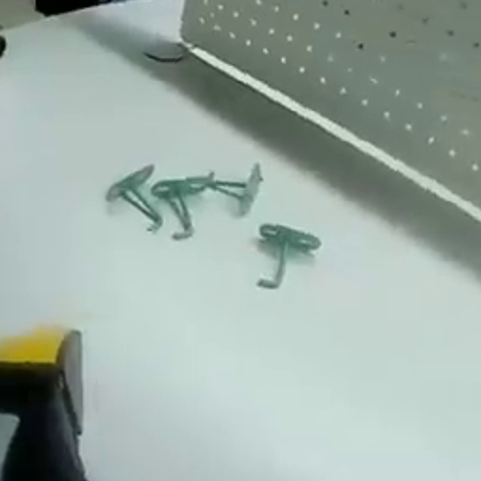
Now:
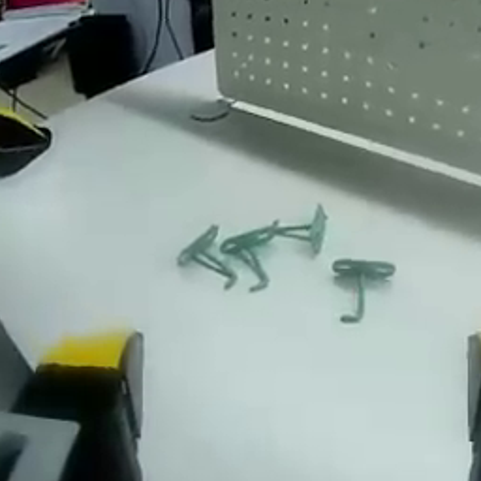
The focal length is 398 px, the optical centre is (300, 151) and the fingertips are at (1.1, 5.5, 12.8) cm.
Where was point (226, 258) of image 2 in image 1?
[155, 200]
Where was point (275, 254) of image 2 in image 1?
[204, 206]
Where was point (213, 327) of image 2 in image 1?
[133, 270]
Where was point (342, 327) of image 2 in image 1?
[259, 292]
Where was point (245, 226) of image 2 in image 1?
[180, 172]
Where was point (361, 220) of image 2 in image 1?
[294, 189]
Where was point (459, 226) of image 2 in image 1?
[387, 214]
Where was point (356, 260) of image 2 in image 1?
[283, 227]
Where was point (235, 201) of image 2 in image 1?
[174, 146]
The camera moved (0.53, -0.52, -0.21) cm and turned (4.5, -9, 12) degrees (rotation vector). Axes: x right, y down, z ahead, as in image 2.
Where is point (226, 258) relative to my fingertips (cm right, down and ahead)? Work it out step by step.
In image 1: (155, 200)
Lens distortion: too large to triangulate
Depth by eye ≈ 29.4 cm
Right of the camera ≈ -5.7 cm
Down from the camera ≈ 8.2 cm
Offset = (right, down, depth) − fingertips = (-5.7, 8.2, 29.4) − (1.1, 5.5, 12.8) = (-6.8, 2.7, 16.6) cm
Would closing now pinch that exact spot? no
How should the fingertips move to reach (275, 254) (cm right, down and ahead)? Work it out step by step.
In image 1: (204, 206)
Lens distortion: small
Without the rotation = (204, 206) rotated by (-4.5, 9, -12) degrees = (283, 249)
Parallax in x = 283 − 275 = 8 px, too small to triangulate
Depth by eye ≈ 29.9 cm
Right of the camera ≈ -1.9 cm
Down from the camera ≈ 7.9 cm
Offset = (right, down, depth) − fingertips = (-1.9, 7.9, 29.9) − (1.1, 5.5, 12.8) = (-3.0, 2.4, 17.1) cm
Would closing now pinch that exact spot? no
